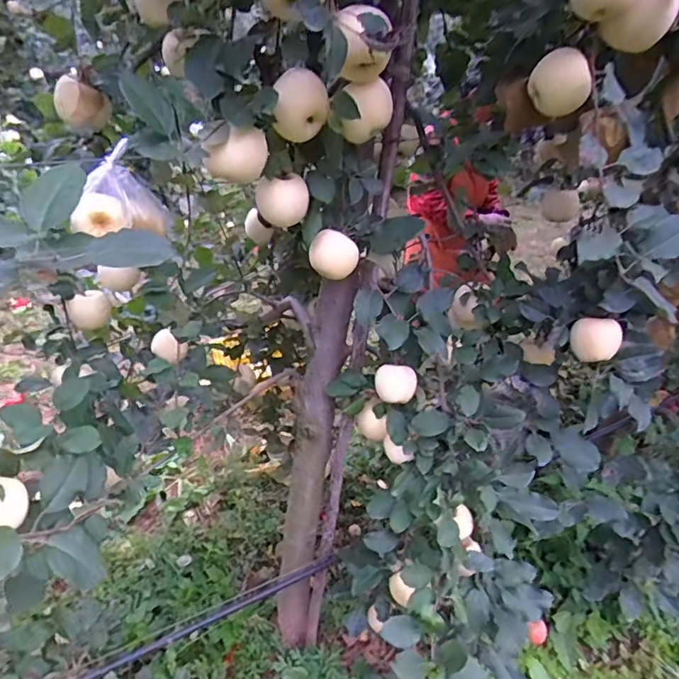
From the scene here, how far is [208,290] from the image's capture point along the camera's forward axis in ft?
4.56

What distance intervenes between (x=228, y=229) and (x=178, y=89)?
28.46 inches

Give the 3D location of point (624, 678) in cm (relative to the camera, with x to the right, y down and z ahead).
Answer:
(73.9, 87.9, 133.6)

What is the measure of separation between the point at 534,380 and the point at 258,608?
1.05m

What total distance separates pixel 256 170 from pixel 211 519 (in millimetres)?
1386

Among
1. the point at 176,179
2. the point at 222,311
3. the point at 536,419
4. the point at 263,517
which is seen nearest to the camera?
the point at 536,419

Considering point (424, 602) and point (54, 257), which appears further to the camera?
point (424, 602)

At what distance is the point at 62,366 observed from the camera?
41.20 inches

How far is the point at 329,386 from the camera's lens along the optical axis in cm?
106.2

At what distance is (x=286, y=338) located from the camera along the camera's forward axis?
1541 millimetres

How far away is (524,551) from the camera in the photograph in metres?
1.49

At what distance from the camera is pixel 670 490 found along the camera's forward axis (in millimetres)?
1033

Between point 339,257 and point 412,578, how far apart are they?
1.887ft

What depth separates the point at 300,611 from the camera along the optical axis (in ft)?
4.49

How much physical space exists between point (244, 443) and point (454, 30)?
1483 mm

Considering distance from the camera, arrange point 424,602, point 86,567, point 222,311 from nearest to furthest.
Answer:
point 86,567 < point 424,602 < point 222,311

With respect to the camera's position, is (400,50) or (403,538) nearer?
(400,50)

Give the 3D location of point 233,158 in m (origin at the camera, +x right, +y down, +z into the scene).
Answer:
(-0.132, -0.226, 0.643)

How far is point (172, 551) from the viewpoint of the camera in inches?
63.81

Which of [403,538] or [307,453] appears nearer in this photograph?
[403,538]

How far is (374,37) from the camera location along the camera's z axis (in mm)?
562

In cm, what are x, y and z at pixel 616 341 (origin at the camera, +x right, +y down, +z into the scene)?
(48.4, 0.3, 90.1)

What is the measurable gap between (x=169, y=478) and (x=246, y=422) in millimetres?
557
